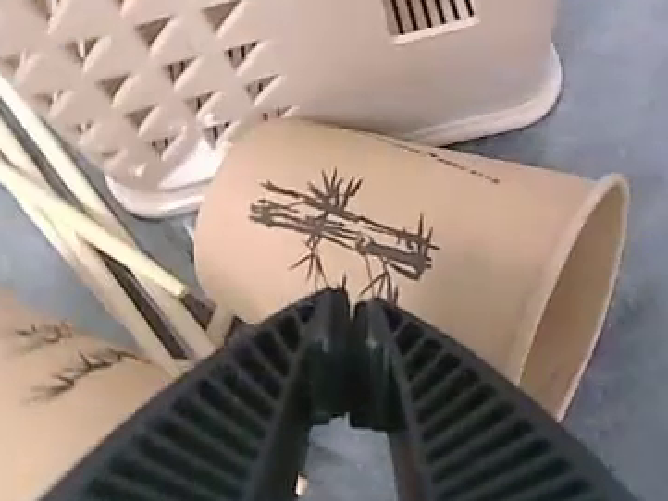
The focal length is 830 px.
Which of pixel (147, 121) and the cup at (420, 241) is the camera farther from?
Pixel (147, 121).
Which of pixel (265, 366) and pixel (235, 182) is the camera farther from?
Pixel (235, 182).
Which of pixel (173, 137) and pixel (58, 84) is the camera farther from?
Pixel (173, 137).
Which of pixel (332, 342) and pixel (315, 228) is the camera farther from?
Pixel (315, 228).
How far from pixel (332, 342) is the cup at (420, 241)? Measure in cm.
Roughly 4.6 centimeters.
